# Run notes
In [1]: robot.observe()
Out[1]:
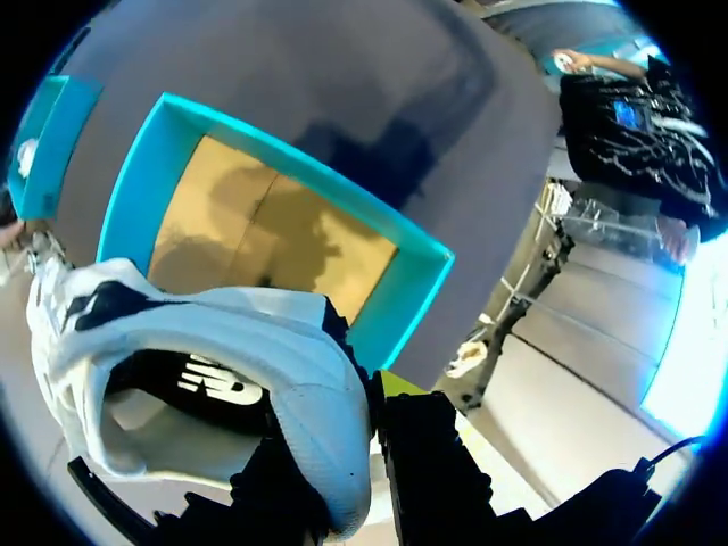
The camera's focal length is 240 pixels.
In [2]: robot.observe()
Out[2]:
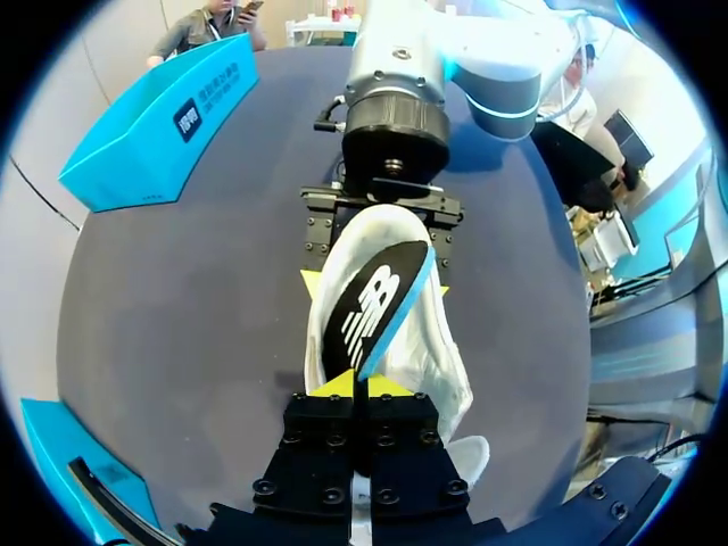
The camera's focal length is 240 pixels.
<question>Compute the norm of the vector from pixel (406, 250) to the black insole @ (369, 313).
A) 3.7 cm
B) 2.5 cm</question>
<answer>A</answer>
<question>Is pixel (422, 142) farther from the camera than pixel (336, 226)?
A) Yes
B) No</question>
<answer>B</answer>
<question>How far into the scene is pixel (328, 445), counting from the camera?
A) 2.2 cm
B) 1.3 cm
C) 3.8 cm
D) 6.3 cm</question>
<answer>D</answer>
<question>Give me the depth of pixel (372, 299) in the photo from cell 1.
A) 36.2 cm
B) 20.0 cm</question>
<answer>A</answer>
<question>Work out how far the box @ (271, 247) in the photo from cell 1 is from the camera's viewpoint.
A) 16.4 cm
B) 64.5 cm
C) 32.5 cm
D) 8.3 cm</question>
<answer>C</answer>
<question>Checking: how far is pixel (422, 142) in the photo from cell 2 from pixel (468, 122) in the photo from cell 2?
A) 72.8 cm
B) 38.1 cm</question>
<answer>B</answer>
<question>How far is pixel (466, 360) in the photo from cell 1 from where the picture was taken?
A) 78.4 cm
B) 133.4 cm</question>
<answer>B</answer>
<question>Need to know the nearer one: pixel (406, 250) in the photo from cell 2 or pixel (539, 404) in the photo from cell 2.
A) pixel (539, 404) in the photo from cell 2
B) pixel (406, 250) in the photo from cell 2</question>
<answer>B</answer>
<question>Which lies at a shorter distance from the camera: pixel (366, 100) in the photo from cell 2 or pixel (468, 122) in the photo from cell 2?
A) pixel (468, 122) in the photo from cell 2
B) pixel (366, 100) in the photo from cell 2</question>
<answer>B</answer>
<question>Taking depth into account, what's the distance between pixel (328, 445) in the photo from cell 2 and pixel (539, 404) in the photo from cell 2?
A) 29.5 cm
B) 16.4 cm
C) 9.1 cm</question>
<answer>A</answer>
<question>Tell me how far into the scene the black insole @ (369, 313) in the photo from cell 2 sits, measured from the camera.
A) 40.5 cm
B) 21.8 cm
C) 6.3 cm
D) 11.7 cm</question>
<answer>D</answer>
